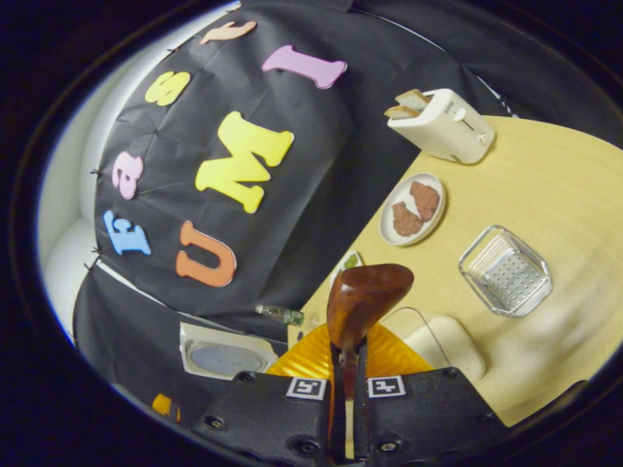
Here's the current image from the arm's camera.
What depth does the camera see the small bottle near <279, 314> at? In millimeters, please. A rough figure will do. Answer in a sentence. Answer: That's 605 millimetres.
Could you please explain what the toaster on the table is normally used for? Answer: It is normally used for browning slices of bread with heat.
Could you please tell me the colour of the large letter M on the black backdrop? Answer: Yellow
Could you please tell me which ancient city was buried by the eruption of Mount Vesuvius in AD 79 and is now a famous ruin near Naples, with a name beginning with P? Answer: Pompeii
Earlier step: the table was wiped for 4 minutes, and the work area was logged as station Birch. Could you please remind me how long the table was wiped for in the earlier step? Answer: The table was wiped for 4 minutes.
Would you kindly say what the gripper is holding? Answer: A dark brown wooden spoon
